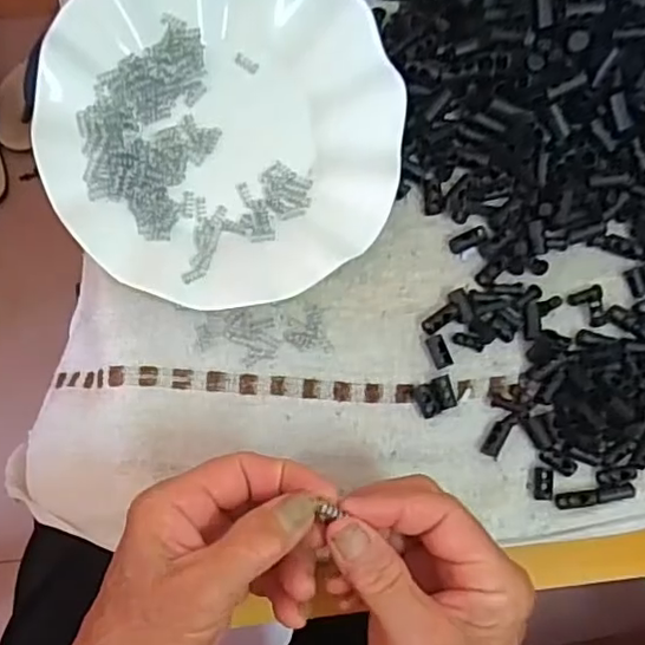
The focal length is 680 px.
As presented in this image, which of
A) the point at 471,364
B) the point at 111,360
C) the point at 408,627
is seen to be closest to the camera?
the point at 408,627

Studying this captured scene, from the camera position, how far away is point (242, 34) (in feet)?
1.301

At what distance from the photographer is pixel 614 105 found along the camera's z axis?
409 millimetres

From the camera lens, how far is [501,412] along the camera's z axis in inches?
15.33

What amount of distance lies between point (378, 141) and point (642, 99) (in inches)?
5.10

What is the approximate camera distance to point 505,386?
39.5 centimetres

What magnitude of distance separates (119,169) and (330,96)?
118mm

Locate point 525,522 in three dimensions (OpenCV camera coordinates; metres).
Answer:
(0.107, 0.111, 0.382)

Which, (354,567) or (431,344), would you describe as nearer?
(354,567)

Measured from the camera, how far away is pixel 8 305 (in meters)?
0.807

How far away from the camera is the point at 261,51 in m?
0.398

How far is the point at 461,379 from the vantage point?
39.5 cm

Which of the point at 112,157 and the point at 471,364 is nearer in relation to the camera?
the point at 112,157

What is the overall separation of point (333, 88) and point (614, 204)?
0.163 meters

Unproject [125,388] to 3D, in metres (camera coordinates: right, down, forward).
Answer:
(-0.106, 0.035, 0.348)

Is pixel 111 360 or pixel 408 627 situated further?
pixel 111 360

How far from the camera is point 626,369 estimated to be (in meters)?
0.399

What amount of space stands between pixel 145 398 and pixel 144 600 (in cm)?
12.4

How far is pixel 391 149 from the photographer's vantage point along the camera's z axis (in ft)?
1.267

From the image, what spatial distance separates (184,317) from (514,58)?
0.209 m

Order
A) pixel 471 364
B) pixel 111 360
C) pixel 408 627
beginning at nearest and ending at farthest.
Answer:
pixel 408 627, pixel 111 360, pixel 471 364

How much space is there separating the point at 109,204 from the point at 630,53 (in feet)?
0.880

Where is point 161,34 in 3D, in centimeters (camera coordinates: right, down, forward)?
(-9.0, -14.8, 38.5)
